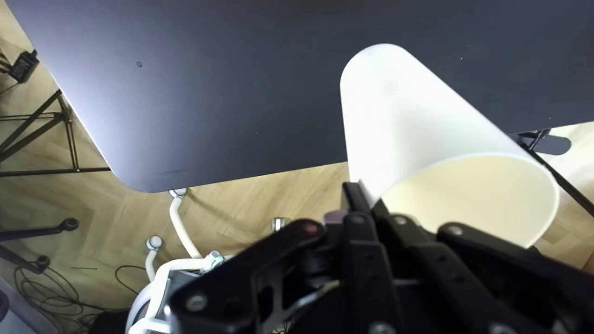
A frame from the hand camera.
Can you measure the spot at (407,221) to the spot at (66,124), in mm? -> Approximately 1587 mm
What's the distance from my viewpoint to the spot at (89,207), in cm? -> Approximately 165.7 cm
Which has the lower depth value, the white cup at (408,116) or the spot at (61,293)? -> The white cup at (408,116)
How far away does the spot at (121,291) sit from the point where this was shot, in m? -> Approximately 2.028 m
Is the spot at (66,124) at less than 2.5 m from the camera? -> Yes
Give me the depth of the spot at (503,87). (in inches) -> Approximately 18.3 in
